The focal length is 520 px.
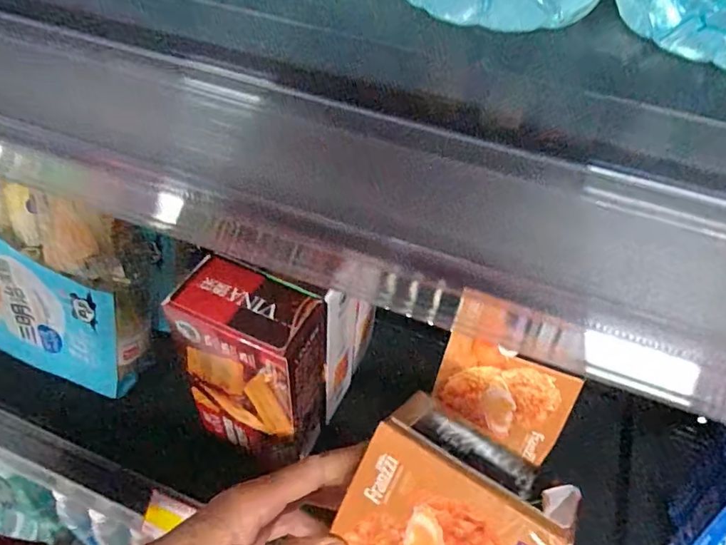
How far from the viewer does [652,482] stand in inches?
18.44

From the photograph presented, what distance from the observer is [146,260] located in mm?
467

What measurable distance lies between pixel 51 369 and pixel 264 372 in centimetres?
27.5

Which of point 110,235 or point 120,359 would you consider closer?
point 110,235

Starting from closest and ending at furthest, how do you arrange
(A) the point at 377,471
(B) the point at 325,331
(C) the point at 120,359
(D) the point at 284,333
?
(A) the point at 377,471
(D) the point at 284,333
(B) the point at 325,331
(C) the point at 120,359

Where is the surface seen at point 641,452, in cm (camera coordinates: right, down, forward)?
(25.9, 16.7, 48.0)

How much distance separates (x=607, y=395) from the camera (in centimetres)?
50.2

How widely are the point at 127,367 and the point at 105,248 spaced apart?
13.1 cm

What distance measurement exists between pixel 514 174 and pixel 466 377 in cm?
34.8

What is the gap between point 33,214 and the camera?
41.0cm

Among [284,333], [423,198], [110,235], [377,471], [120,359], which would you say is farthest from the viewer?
[120,359]

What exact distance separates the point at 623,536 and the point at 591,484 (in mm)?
47

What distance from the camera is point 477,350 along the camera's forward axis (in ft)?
1.373

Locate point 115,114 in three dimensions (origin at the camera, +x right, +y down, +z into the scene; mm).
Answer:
(-65, -41, 137)

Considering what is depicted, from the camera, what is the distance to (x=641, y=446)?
48.2 cm

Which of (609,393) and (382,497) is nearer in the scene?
(382,497)

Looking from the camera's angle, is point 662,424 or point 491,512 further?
point 662,424

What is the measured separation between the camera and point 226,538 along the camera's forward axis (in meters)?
0.288

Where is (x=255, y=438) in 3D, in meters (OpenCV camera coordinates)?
(-0.086, 0.134, 0.420)

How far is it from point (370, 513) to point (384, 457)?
36mm

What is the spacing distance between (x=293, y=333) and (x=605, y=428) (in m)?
0.349

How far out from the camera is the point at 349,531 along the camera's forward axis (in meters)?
0.291

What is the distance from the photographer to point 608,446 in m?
0.494
